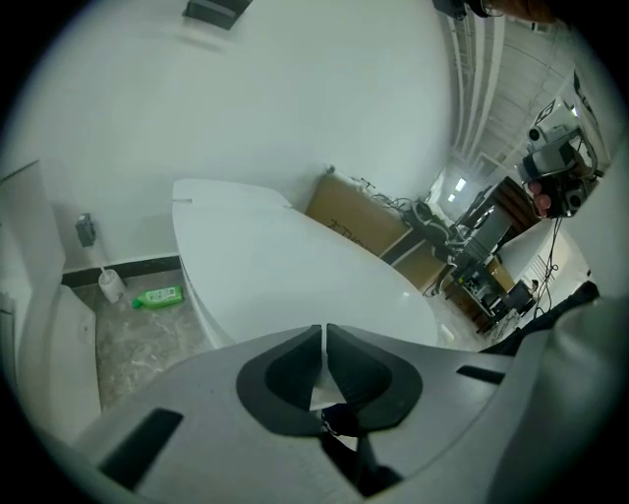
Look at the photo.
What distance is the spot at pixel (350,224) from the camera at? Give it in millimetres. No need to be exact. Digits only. 776
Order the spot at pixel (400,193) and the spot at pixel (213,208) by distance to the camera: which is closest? spot at pixel (213,208)
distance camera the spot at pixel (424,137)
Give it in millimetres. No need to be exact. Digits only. 1289
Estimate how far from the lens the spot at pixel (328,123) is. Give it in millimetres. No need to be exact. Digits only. 624
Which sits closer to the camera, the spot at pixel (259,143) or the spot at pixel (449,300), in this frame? spot at pixel (259,143)
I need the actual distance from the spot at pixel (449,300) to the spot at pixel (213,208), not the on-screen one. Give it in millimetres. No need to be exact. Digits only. 3406
